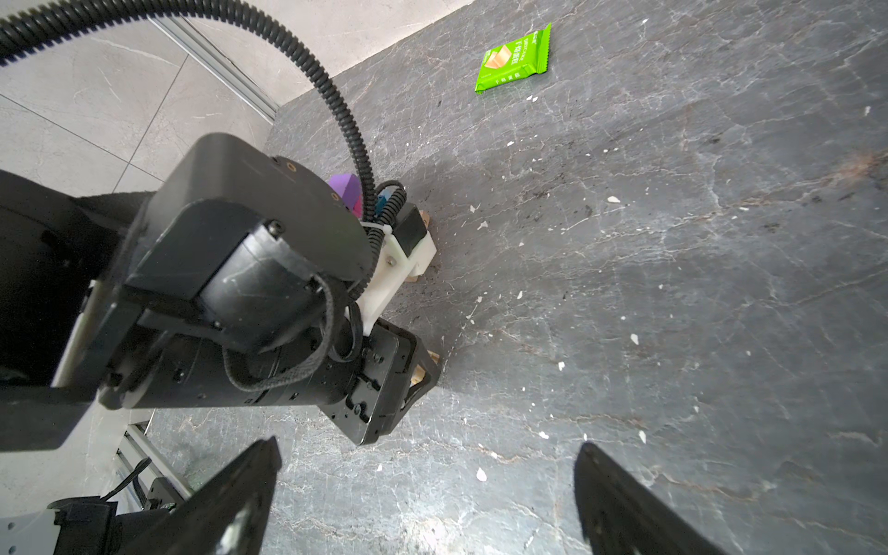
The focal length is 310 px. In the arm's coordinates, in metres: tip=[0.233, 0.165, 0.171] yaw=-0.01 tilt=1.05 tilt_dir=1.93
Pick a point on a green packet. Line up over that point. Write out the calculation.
Green packet: pixel (519, 58)
Going straight down, the gripper lands at: (545, 450)
Error right in the image ≈ 0.042 m, ignoring height (the point only appears left of the landing spot because of the viewpoint)
Error up in the image ≈ 0.355 m
Image right, in the arm's axes = (cos(yaw), sin(yaw)) = (cos(-0.01), sin(-0.01)) = (1.000, -0.010)
Image up, in the arm's axes = (-sin(yaw), cos(yaw)) = (0.010, 1.000)
Move = error right · image right + error up · image up = 0.042 · (1.000, -0.010) + 0.355 · (0.010, 1.000) = (0.046, 0.355) m
Target = tip + move = (0.233, 0.165) + (0.046, 0.355) = (0.279, 0.520) m
Distance to move = √(0.046² + 0.355²) = 0.358 m
Lined up already (within 0.02 m)? 0.358 ≥ 0.02, so no
